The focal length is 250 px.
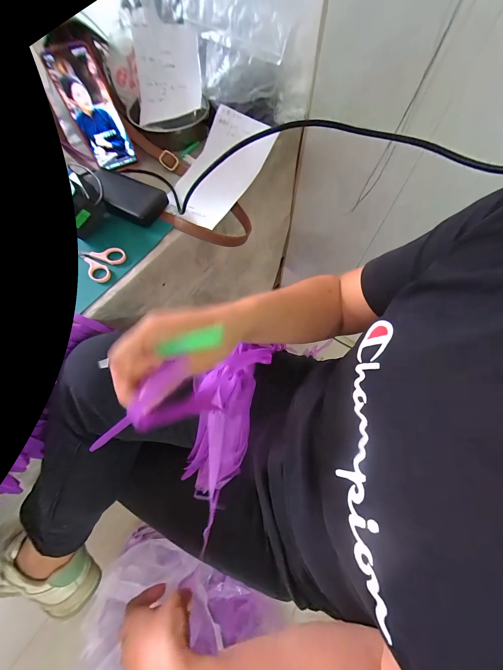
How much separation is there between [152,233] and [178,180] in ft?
0.49

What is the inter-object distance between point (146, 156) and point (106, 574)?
1.02 metres

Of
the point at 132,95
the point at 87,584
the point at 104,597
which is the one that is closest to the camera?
the point at 87,584

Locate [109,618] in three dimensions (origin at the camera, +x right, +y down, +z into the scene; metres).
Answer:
(-0.380, 0.760, 0.668)

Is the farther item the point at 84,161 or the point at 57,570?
the point at 84,161

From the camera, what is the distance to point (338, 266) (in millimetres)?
806

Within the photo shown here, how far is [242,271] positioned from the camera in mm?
670

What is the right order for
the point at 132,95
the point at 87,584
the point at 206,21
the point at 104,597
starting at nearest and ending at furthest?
the point at 206,21 → the point at 87,584 → the point at 132,95 → the point at 104,597

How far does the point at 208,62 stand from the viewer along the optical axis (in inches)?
17.81

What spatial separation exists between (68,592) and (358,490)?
23.08 inches

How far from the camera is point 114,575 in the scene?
65.2 centimetres

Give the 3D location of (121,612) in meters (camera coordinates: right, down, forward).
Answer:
(-0.354, 0.754, 0.675)

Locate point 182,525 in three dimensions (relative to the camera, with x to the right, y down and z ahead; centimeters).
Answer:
(-11.5, 31.8, 41.6)

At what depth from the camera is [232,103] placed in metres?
0.47

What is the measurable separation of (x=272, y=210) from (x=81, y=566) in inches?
34.45

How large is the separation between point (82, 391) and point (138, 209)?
306 mm

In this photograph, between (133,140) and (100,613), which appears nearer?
(133,140)

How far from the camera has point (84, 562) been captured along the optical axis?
47.6cm

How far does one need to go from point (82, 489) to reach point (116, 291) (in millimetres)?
324

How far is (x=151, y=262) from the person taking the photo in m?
0.40

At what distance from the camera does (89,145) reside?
45.1cm

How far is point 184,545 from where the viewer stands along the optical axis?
396mm
